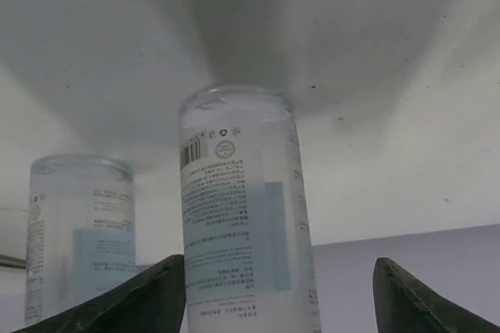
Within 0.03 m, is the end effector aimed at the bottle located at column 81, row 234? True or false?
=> False.
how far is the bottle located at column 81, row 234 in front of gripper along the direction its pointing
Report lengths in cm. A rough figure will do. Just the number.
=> 2
